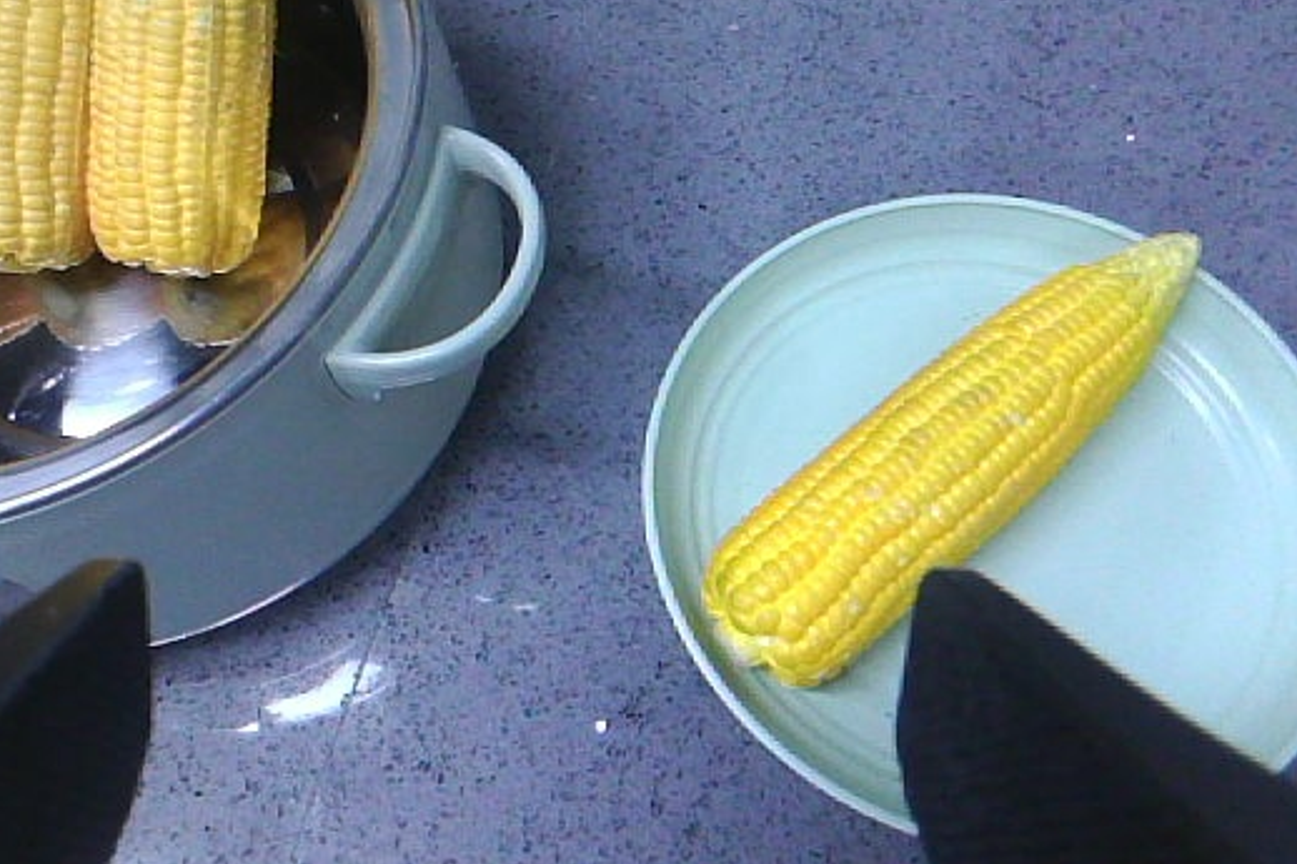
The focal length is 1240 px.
Does the corn at (947,459) measure less than 64 mm from side to side? Reply YES or NO. YES.
How long is the corn at (947,459) please? Use millimeters. About 183 mm.
Could you tell me how far apart the green plate at (1180,547) and the corn at (947,459) really are? Use millimeters. About 85 mm.
